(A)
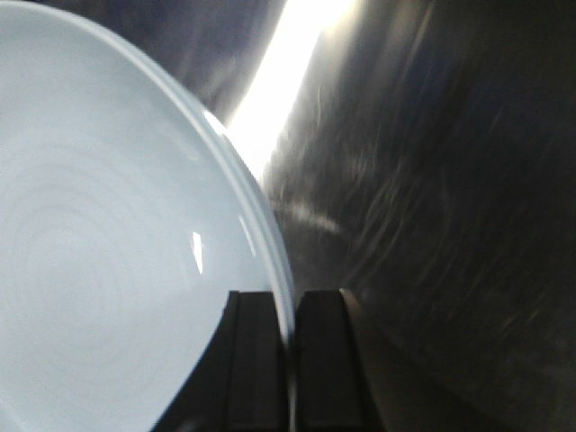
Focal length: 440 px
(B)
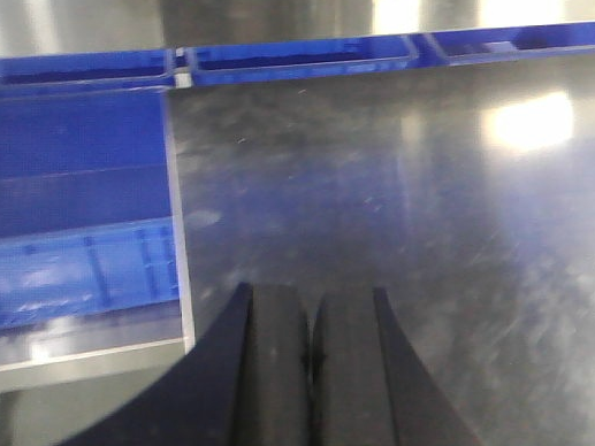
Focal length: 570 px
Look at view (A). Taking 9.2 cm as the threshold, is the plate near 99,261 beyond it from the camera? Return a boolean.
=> true
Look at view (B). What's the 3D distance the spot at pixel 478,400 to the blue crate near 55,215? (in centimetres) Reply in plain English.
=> approx 81.5 cm
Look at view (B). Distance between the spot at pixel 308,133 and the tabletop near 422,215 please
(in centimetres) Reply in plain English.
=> approx 12.6 cm
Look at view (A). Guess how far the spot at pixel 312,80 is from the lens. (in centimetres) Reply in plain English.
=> Around 33.5 cm.
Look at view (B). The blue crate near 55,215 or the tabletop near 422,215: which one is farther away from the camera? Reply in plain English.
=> The farther one is the blue crate.
